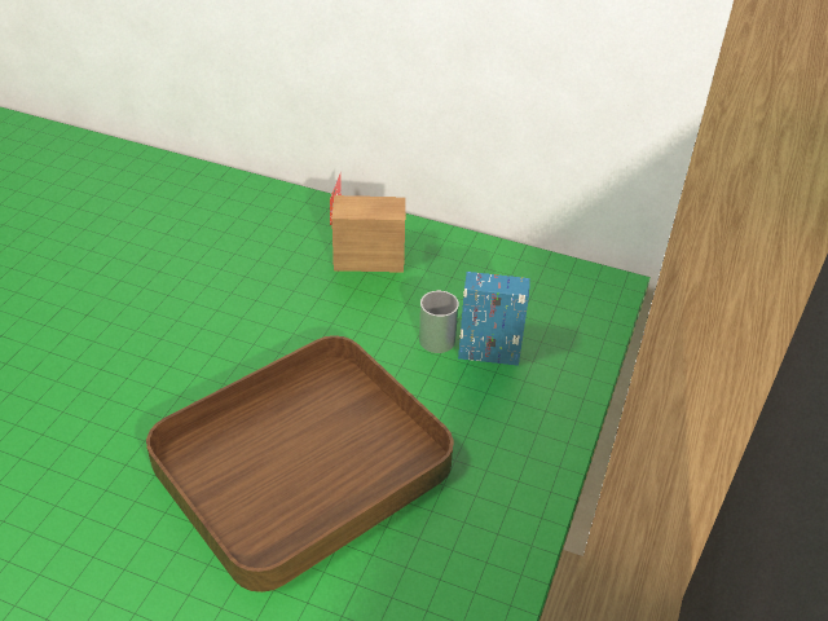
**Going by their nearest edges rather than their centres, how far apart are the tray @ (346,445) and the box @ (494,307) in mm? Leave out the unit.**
107

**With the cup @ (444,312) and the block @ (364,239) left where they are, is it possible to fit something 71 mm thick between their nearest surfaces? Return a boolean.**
true

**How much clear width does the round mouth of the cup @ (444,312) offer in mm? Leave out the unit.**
44

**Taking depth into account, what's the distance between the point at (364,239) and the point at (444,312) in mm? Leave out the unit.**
159

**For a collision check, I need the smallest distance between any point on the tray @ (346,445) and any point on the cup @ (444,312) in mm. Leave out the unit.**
84

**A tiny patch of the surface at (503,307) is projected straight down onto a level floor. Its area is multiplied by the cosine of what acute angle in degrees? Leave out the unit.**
90

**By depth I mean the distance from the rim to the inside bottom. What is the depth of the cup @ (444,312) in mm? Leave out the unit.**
60

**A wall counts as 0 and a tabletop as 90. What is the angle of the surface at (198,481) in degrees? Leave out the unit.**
90

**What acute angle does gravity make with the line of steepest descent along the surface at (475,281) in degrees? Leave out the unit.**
90

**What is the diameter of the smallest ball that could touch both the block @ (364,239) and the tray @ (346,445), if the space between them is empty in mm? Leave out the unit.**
169

